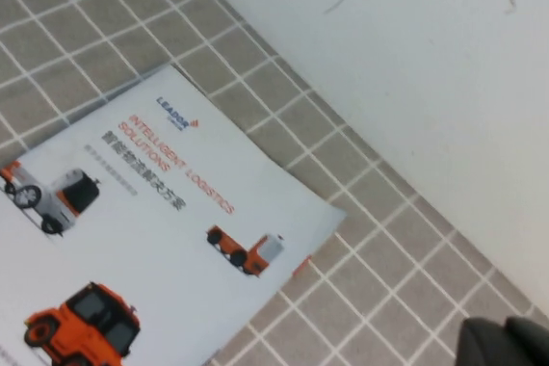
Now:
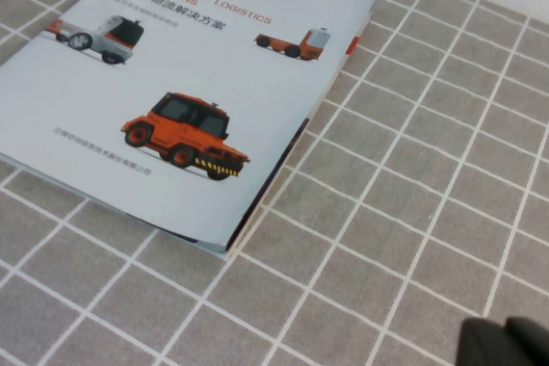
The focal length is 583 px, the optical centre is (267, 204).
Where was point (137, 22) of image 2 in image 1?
[96, 182]
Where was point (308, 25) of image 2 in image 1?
[266, 228]
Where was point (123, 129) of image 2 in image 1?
[28, 321]
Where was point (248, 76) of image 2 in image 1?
[181, 278]
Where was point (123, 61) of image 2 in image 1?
[61, 231]
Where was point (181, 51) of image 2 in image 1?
[126, 230]
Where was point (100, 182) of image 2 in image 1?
out of view
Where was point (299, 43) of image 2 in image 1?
[248, 249]
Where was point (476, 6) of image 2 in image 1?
[446, 241]
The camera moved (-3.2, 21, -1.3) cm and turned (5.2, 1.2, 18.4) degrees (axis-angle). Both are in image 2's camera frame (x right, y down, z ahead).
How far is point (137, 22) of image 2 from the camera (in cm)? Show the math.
In image 1: (96, 182)
Lens distortion: small
Corrected for the turn = (96, 182) rotated by (-5.2, -1.2, -18.4) degrees = (92, 292)
Disparity in y = 292 − 22 = 270 px
Pixels from centre = 292 − 204 = 88 px
Depth = (focal length × move down − pixels from centre × move ahead) / disparity = (583 × 21 − 88 × (-1.3)) / 270 = (12243 − (-114.4)) / 270 = 12357.4 / 270 = 45.8 cm
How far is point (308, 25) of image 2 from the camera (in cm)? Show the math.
In image 1: (266, 228)
Lens distortion: small
Corrected for the turn = (266, 228) rotated by (-5.2, -1.2, -18.4) degrees = (270, 281)
Disparity in y = 281 − 25 = 256 px
Pixels from centre = 281 − 204 = 77 px
Depth = (focal length × move down − pixels from centre × move ahead) / disparity = (583 × 21 − 77 × (-1.3)) / 256 = (12243 − (-100.1)) / 256 = 12343.1 / 256 = 48.2 cm
